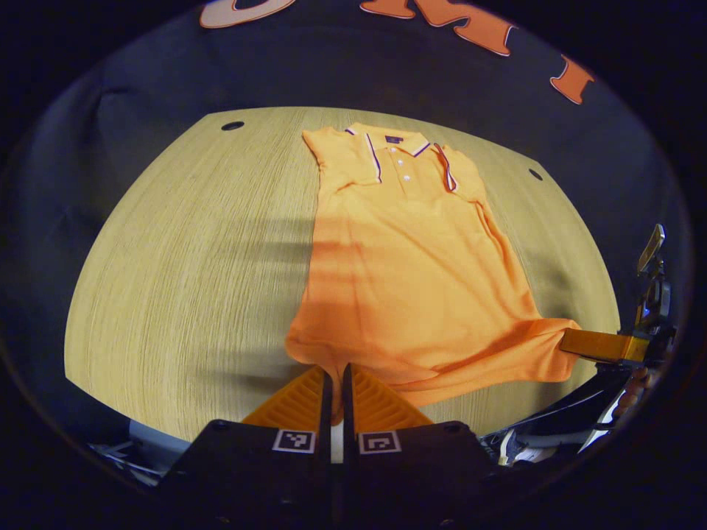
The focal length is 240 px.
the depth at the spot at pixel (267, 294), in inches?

The spot at pixel (267, 294) sits about 9 inches away.

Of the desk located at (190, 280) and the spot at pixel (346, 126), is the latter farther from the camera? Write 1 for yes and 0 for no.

1

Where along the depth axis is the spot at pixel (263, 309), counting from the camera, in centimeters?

The spot at pixel (263, 309) sits about 21 centimeters away.

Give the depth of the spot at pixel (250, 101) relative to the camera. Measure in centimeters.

47 centimeters, roughly.

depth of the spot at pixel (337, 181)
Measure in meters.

Roughly 0.32 meters.

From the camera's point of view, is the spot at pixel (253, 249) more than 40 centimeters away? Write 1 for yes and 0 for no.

0

